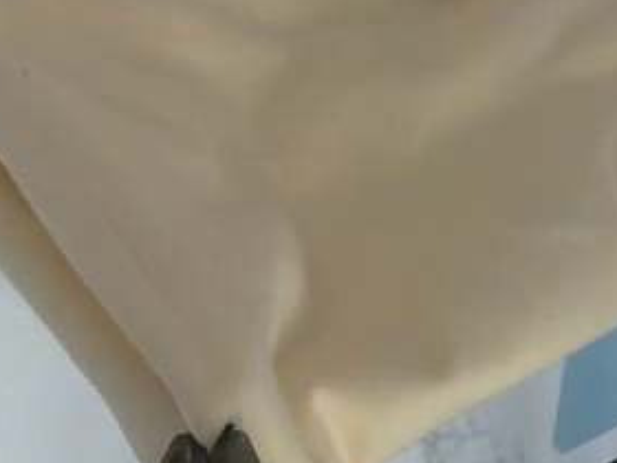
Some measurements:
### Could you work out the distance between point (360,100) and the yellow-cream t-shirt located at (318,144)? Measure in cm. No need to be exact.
Point (360,100) and the yellow-cream t-shirt located at (318,144) are 2 cm apart.

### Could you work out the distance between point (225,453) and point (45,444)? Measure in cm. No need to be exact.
Point (225,453) and point (45,444) are 18 cm apart.

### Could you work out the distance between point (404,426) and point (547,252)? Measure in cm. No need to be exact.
Point (404,426) and point (547,252) are 6 cm apart.

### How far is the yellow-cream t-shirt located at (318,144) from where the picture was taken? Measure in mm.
In this image, the depth of the yellow-cream t-shirt located at (318,144) is roughly 250 mm.

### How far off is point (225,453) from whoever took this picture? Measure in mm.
The z-distance from the camera to point (225,453) is 129 mm.

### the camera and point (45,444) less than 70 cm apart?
yes

